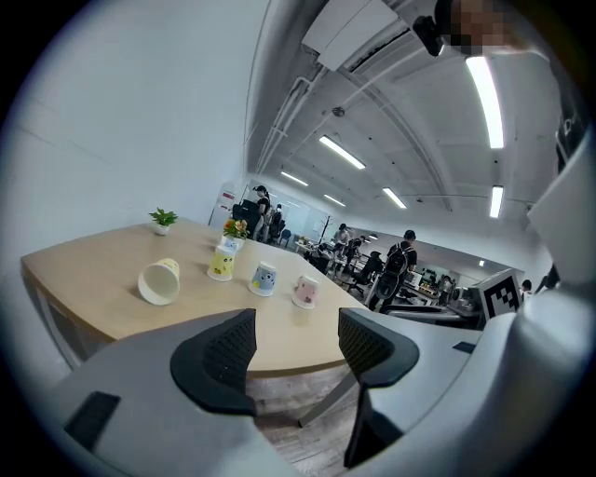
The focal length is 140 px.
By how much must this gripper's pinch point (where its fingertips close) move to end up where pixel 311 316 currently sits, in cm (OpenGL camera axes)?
(3.0, -15.7, -24.5)

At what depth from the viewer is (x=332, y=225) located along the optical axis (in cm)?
527.6

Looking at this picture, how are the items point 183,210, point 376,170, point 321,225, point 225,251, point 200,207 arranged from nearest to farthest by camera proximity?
point 225,251 → point 183,210 → point 200,207 → point 376,170 → point 321,225

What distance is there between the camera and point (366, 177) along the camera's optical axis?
4343 millimetres

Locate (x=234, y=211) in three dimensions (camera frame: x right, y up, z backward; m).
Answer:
(-1.080, 0.490, -2.236)

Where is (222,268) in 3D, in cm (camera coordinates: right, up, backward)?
(-20.7, -7.9, -35.2)

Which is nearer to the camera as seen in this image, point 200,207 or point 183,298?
point 183,298

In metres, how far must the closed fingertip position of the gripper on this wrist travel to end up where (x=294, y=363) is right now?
0.172

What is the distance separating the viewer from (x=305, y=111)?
2.564 metres

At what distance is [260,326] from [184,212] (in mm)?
1222

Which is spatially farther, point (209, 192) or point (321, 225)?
point (321, 225)

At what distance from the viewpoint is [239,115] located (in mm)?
1270

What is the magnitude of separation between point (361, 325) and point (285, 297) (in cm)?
37.6

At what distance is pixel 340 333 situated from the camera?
90 millimetres

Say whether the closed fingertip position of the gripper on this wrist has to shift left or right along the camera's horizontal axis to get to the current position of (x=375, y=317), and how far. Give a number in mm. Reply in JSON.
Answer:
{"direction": "right", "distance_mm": 37}

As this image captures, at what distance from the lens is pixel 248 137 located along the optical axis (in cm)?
234.5

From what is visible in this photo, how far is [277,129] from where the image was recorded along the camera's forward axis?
8.192 ft

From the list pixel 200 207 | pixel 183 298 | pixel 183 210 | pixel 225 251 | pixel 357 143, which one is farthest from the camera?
pixel 357 143

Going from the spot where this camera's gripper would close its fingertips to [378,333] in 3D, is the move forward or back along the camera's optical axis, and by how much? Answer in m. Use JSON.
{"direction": "back", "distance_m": 0.057}

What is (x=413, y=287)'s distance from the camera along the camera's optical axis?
7.361ft

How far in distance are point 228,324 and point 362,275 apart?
3657 millimetres

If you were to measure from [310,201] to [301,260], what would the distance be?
469.6 cm

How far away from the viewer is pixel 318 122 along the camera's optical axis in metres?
2.816

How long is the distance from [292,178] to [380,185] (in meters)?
3.279

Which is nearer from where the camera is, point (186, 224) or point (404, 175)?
point (186, 224)

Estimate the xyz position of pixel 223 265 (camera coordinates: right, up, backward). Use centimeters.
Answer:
(-20.1, -6.9, -35.3)

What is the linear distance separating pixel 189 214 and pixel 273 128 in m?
2.562
